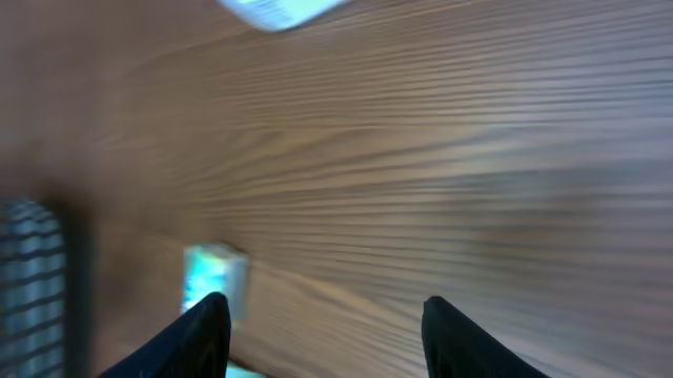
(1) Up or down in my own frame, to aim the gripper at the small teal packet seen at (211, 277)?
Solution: down
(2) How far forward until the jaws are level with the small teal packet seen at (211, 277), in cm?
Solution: 16.9
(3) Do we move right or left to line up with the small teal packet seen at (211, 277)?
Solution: left
